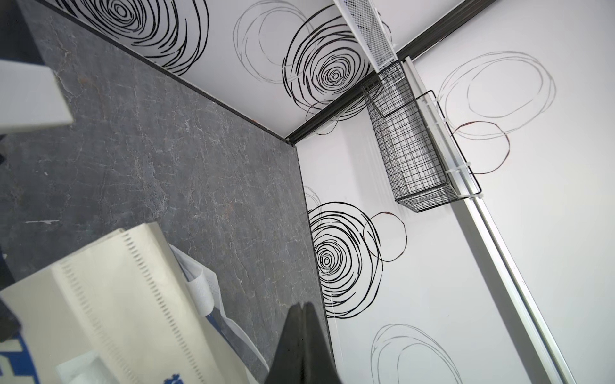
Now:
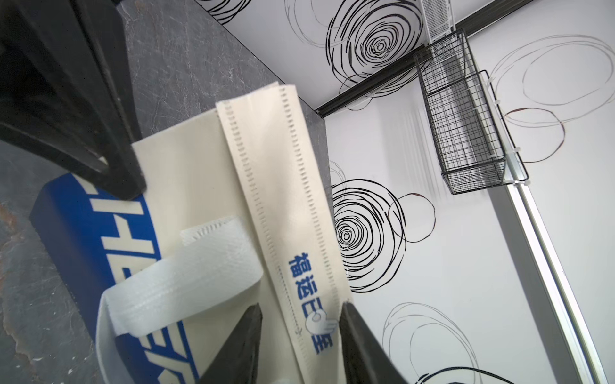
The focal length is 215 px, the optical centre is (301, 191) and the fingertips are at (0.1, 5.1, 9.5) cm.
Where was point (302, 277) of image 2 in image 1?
out of view
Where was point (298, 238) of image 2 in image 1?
[166, 362]
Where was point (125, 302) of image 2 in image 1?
out of view
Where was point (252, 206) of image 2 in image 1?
[103, 351]
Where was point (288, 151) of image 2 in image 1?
[142, 289]
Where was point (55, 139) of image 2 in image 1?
out of view
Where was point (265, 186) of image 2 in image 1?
[116, 329]
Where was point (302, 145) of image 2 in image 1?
[157, 281]
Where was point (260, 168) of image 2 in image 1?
[109, 314]
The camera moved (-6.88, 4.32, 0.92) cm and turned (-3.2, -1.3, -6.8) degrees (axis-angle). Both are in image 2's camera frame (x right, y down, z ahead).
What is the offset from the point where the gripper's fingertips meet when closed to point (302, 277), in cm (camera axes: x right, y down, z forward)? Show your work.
Same point in image 1: out of view, so can't triangulate
Estimated depth: about 9.9 cm
Right of the camera: about 0.0 cm
Down from the camera: about 3.7 cm
From the fingertips = (right, down, depth) - fingertips = (0.0, 3.7, 9.9) - (0.1, 5.1, 9.5) = (-0.1, -1.4, 0.4) cm
Would the fingertips close on that exact spot? maybe
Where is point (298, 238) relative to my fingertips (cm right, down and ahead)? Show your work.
Same point in image 1: (166, 362)
Lens distortion: small
Without the rotation = (166, 362) rotated by (3.2, 1.3, 6.8) degrees = (160, 325)
Shift in x = 160 - 298 = -138 px
Pixels from centre = 160 - 301 = -141 px
Depth = (focal length * move right - pixels from centre * move ahead) / shift = (215 * (-6.88) - (-141) * 0.92) / (-138) = (-1479.2 - (-129.72)) / (-138) = -1349.48 / (-138) = 9.8 cm
Right of the camera = (x - centre x) * depth / focal length = (298 - 301) * 9.8 / 215 = -0.1 cm
Down from the camera = (y - centre y) * depth / focal length = (238 - 191) * 9.8 / 215 = 2.1 cm
From the fingertips = (right, down, depth) - fingertips = (-0.1, 2.1, 9.8) - (0.1, 5.1, 9.5) = (-0.2, -3.0, 0.3) cm
Would the fingertips close on that exact spot? no
